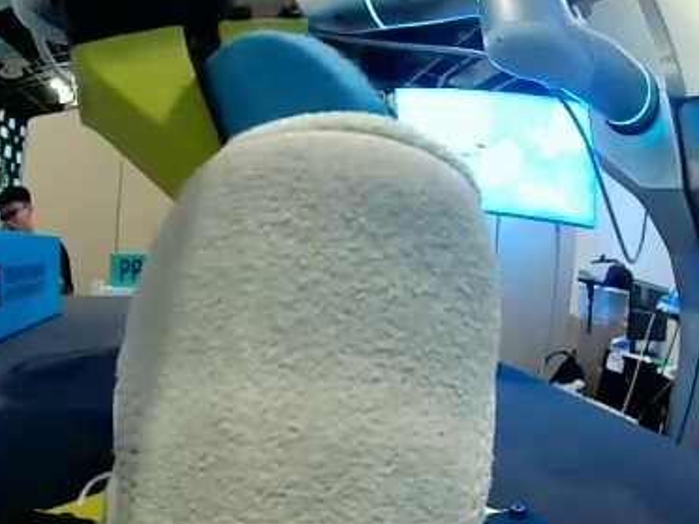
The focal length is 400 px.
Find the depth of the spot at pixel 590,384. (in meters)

2.358 meters

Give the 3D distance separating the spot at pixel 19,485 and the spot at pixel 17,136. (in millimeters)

6358 millimeters

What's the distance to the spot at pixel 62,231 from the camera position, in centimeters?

206.5 centimeters

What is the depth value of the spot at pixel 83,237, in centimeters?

209.8 centimeters

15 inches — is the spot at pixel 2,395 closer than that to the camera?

yes

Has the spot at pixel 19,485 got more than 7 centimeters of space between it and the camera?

yes

